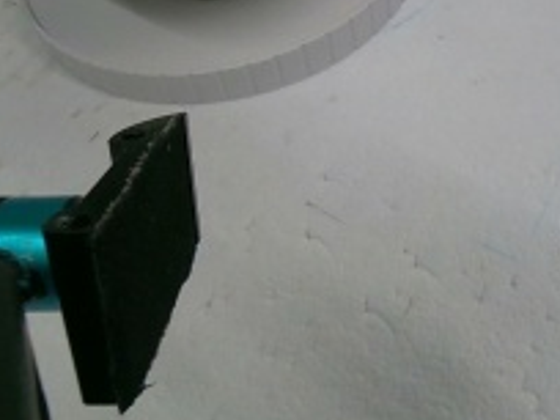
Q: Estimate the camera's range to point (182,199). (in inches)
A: Point (182,199) sits about 4.4 in away.
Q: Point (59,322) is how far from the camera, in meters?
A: 0.184 m or so.
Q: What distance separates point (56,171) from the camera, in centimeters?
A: Approximately 21.2 cm.
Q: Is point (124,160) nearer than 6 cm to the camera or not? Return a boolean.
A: false
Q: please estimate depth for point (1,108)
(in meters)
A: Roughly 0.233 m from the viewpoint.
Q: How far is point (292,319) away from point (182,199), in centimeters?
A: 7.0 cm or so.
